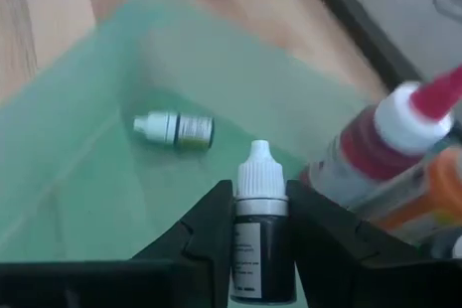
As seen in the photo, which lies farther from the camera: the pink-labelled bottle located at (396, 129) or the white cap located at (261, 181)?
The pink-labelled bottle is further.
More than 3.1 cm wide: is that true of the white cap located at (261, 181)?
no
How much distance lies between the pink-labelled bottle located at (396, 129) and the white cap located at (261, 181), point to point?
Estimated: 7.3 cm.
